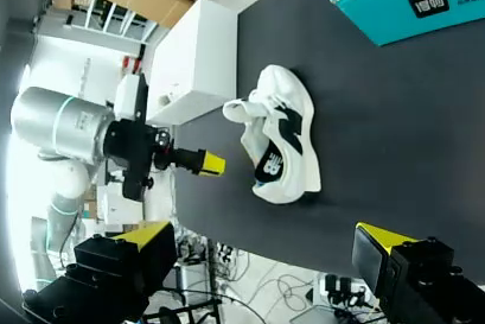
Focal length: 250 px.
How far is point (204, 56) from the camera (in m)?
0.624
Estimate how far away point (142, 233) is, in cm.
9.3
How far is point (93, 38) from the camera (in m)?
3.989
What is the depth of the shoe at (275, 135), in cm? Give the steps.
True size ≈ 13.6 cm
Edge pixels: (245, 147), (311, 122)
Apparent size = √((311 − 245)² + (147 − 122)²) = 71 px
Distance = focal length × true size / apparent size = 250 × 13.6 / 71 = 47.9 cm
